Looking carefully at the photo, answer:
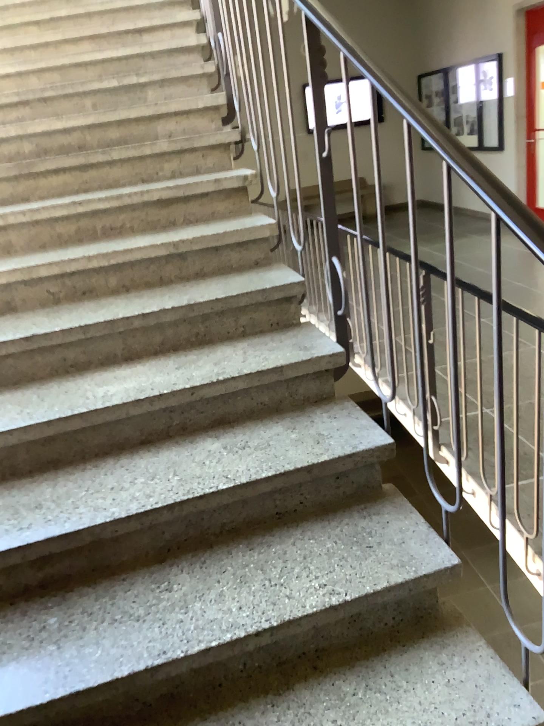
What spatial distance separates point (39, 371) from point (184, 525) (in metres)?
0.75

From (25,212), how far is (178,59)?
4.70ft

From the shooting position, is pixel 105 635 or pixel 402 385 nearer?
pixel 105 635

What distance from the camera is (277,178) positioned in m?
2.12

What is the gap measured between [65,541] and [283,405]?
2.34ft

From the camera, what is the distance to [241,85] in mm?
2475

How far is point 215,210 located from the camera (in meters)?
2.45

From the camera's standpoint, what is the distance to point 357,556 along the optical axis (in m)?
1.40

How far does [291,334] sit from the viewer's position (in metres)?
2.03

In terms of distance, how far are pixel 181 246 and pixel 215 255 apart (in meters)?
0.13

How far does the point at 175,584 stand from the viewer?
1.40m

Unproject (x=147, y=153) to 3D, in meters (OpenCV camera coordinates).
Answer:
(-0.54, -0.88, 2.66)

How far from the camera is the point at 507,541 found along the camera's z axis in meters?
1.20

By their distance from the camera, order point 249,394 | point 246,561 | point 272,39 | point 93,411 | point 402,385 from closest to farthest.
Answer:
point 246,561 < point 93,411 < point 249,394 < point 272,39 < point 402,385

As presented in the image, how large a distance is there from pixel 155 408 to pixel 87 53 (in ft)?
8.26

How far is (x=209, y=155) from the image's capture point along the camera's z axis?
267 centimetres

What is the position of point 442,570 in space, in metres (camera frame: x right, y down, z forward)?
(0.38, 0.48, 1.37)

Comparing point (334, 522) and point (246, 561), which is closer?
point (246, 561)

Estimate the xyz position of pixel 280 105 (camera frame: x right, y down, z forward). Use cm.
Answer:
(3, -80, 196)

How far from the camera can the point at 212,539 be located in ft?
5.05

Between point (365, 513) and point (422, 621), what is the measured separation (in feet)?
0.94

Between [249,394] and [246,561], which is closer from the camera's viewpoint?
[246,561]

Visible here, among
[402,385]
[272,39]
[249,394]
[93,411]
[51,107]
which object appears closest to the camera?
[93,411]
